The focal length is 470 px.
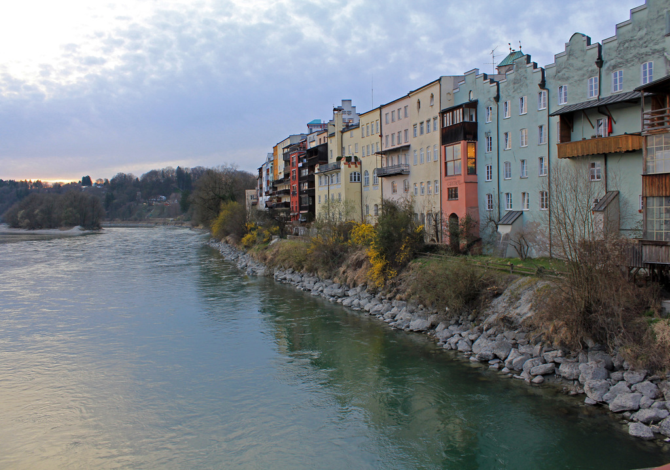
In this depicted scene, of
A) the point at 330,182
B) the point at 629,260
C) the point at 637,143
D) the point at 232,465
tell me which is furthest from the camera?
the point at 330,182

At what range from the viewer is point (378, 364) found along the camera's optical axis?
1823cm

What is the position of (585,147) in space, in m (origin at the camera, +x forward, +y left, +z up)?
(22.41, -12.00, 4.18)

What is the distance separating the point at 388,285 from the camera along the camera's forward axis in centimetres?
2869

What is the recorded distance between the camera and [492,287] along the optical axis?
21375 mm

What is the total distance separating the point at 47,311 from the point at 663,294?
30.9m

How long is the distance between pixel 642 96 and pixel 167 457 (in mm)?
19954

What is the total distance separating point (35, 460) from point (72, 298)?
22613 mm

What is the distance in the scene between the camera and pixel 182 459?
11.9 m

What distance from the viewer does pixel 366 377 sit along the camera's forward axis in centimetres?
1706

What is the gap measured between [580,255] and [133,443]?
15.1 m

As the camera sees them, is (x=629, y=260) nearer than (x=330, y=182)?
Yes

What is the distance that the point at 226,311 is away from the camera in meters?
28.0

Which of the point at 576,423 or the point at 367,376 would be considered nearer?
the point at 576,423

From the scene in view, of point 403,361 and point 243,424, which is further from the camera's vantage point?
point 403,361

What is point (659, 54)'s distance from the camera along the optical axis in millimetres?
19719

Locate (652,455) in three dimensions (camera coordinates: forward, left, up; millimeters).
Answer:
(11000, -7460, -5170)

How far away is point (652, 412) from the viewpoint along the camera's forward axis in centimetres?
1214

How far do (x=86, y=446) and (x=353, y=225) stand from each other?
27393 millimetres

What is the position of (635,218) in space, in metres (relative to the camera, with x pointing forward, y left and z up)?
(20.56, -13.20, 0.73)

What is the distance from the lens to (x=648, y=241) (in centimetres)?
1641

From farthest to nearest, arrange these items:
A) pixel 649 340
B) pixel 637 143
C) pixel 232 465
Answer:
pixel 637 143, pixel 649 340, pixel 232 465

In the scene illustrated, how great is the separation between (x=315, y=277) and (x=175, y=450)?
25.1m
